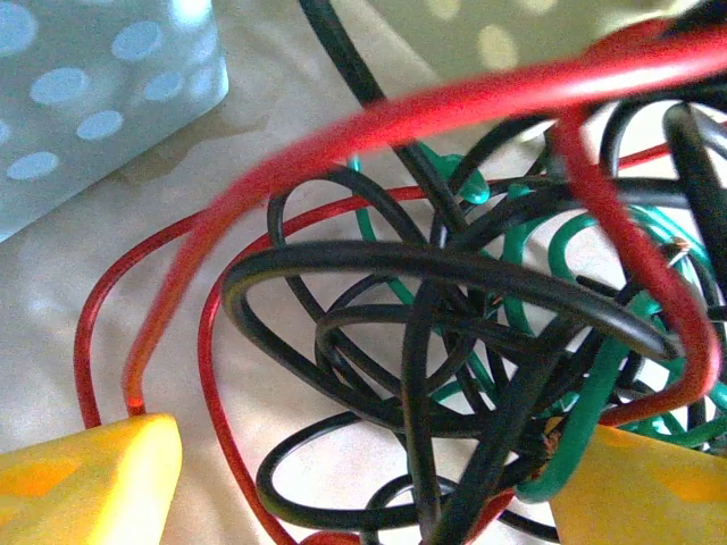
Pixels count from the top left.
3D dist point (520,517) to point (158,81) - 12.6 centimeters
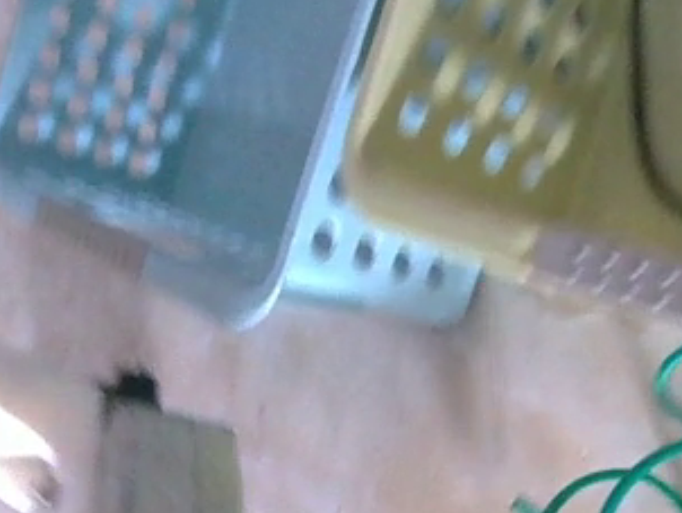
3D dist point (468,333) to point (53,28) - 21.4 centimeters
